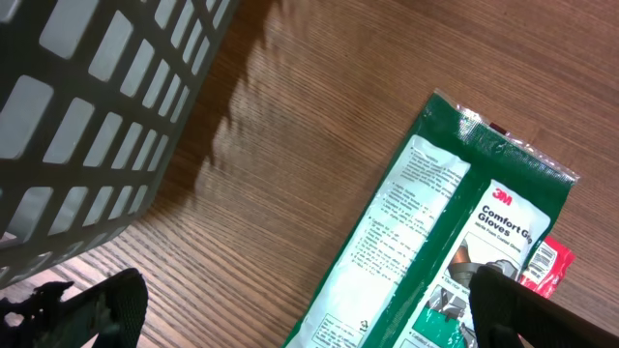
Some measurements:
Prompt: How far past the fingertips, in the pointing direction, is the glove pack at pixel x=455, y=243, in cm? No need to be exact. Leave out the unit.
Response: 12

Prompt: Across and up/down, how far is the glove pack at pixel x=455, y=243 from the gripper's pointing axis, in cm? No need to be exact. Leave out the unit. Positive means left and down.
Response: [-11, 8]

